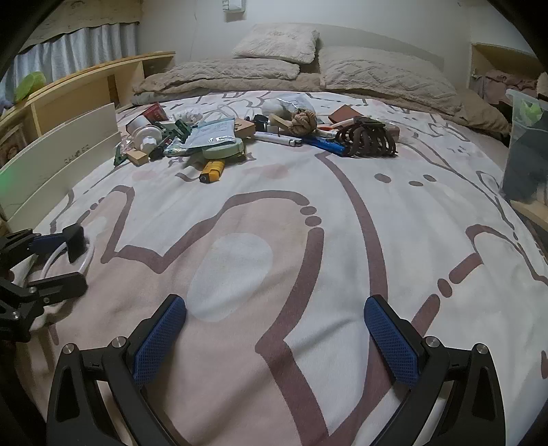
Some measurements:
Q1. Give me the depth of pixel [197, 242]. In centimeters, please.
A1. Pixel [197, 242] has a depth from the camera of 13.6 cm.

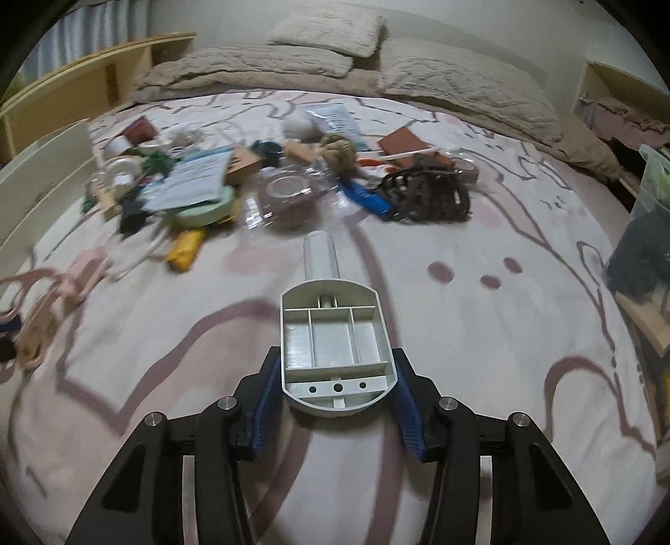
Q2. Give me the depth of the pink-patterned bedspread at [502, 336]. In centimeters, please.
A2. The pink-patterned bedspread at [502, 336] has a depth from the camera of 13.9 cm.

